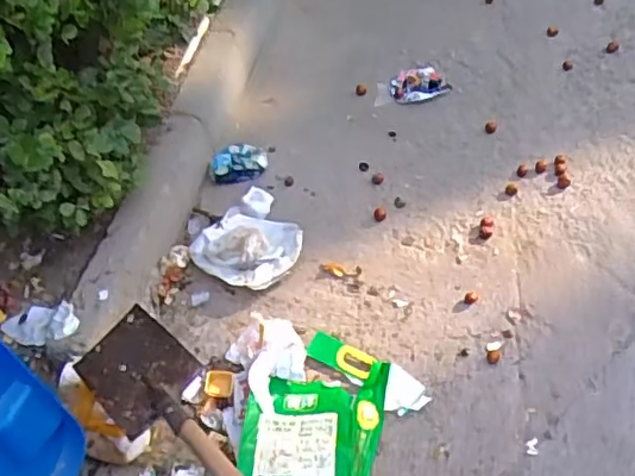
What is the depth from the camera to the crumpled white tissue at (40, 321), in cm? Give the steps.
Opposite edges: (1, 331), (73, 306)
True size across the line of sight ≈ 17.4 cm
Size in pixels = √((73 − 1)² + (331 − 306)²) = 76 px
Focal length ≈ 690 px
Depth = focal length × true size ÷ size in pixels = 690 × 17.4 ÷ 76 = 158.0 cm
